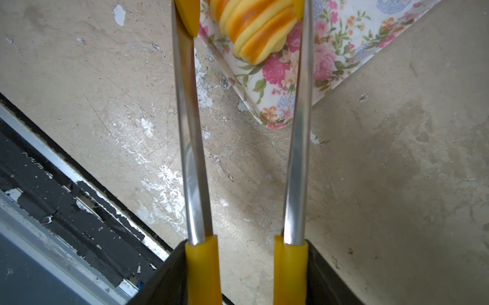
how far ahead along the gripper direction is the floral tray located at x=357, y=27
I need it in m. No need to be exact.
Approx. 0.15 m

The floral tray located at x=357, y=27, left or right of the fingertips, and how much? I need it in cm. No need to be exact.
11 cm to the right

